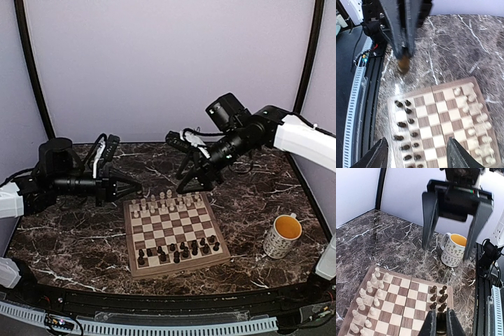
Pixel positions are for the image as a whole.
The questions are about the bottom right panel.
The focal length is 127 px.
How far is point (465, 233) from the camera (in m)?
0.783
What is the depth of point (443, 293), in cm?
38.6
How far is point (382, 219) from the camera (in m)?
0.673
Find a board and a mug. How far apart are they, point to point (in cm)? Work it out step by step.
Board: at (416, 299), depth ≈ 34.0 cm
Mug: at (454, 249), depth ≈ 47.8 cm
Difference across the image ≈ 19.1 cm
Depth difference = 47.8 - 34.0 = 13.8 cm
Distance = √(difference across the image² + depth difference²) = √(19.1² + 13.8²) = 23.6 cm
